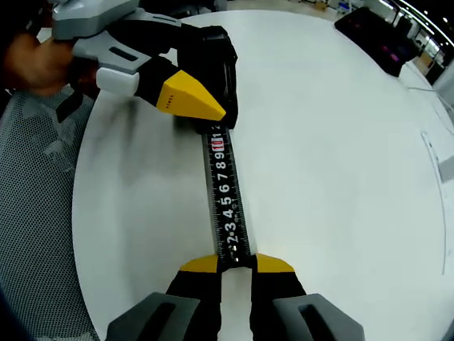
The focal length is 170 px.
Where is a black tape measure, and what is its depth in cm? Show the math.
Location: (227, 211)
Opposite edges: (209, 199), (239, 193)
Size in the image = sqrt((239 - 209)^2 + (199 - 193)^2) = 31 px
Real size ≈ 2.3 cm
Distance = focal length * real size / size in the image = 170 * 2.3 / 31 = 12.6 cm
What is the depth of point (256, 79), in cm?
18.7
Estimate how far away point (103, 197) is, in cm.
14.8
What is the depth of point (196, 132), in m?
0.168
